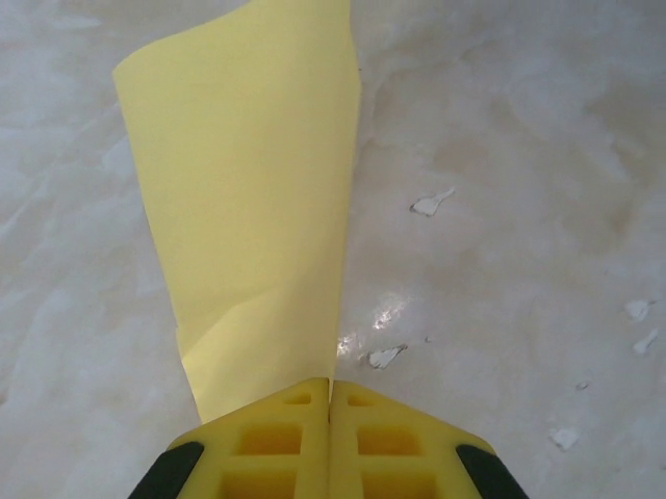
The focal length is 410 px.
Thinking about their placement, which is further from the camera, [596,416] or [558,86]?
[558,86]

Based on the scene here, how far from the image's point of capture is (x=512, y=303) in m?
0.126

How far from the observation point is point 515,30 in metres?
0.163

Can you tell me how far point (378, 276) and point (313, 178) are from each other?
0.128ft

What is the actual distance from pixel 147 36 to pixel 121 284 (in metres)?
0.097

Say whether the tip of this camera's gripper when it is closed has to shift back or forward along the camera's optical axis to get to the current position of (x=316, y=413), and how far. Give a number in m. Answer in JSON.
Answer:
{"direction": "back", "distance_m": 0.020}

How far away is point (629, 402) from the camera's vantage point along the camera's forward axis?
0.117 meters

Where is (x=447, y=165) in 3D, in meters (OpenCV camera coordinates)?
(0.042, -0.030, 0.141)

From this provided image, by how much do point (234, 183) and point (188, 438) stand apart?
0.276 feet

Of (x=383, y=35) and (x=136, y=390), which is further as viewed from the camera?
(x=383, y=35)

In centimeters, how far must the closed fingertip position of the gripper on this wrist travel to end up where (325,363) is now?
2.6

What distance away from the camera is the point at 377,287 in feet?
0.412

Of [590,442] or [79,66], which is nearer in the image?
[590,442]

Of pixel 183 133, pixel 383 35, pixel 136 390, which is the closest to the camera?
pixel 136 390

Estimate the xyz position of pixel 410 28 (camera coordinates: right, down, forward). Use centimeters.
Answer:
(3.3, -8.9, 16.1)

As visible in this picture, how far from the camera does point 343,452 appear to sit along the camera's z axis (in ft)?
0.204

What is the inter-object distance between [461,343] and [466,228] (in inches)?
1.48

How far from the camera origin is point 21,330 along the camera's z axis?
0.383ft

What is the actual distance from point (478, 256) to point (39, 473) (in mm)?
138

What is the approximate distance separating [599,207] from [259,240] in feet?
0.377

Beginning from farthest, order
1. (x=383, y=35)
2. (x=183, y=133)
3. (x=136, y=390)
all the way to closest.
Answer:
(x=383, y=35) → (x=183, y=133) → (x=136, y=390)

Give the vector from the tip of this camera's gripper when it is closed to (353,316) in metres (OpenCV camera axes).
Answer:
(0.007, -0.015, 0.029)

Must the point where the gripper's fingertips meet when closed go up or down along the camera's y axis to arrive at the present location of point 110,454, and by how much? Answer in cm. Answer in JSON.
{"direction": "down", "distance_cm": 1.9}

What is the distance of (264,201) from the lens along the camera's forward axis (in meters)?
0.130

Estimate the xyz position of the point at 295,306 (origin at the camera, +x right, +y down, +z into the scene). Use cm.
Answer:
(-0.9, 1.6, 12.1)

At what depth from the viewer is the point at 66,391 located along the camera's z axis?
0.112m

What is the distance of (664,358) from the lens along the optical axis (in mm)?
122
